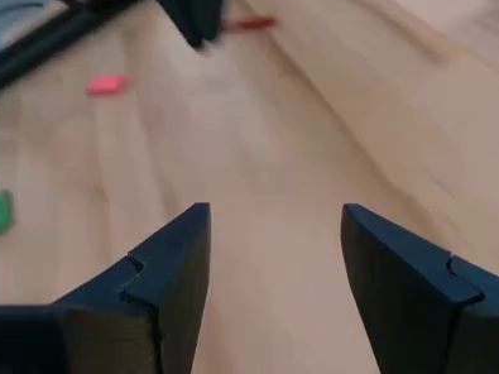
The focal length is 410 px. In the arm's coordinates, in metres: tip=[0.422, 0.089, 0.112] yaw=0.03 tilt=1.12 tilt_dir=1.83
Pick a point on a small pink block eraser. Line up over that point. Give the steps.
Small pink block eraser: at (109, 84)
Going straight down, the gripper lands at: (373, 340)
Error right in the image ≈ -0.207 m
Error up in the image ≈ 0.260 m
Image right, in the arm's axes = (cos(yaw), sin(yaw)) = (cos(0.03), sin(0.03)) = (1.000, 0.030)
Image up, in the arm's axes = (-sin(yaw), cos(yaw)) = (-0.030, 1.000)
Move = error right * image right + error up * image up = -0.207 * (1.000, 0.030) + 0.260 * (-0.030, 1.000) = (-0.215, 0.254) m
Target = tip + move = (0.422, 0.089) + (-0.215, 0.254) = (0.207, 0.343) m
Distance to move = sqrt((-0.215)^2 + 0.254^2) = 0.333 m
Lined up to begin with (within 0.02 m)? 0.333 >= 0.02, so no
